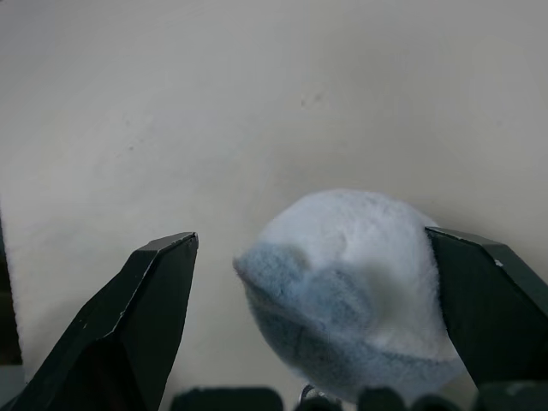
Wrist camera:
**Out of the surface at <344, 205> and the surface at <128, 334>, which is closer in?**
The surface at <128, 334>

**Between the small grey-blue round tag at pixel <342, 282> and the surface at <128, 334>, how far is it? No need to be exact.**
2 inches

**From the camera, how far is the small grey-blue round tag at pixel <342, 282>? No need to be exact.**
3 inches

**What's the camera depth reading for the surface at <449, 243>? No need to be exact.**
3 inches

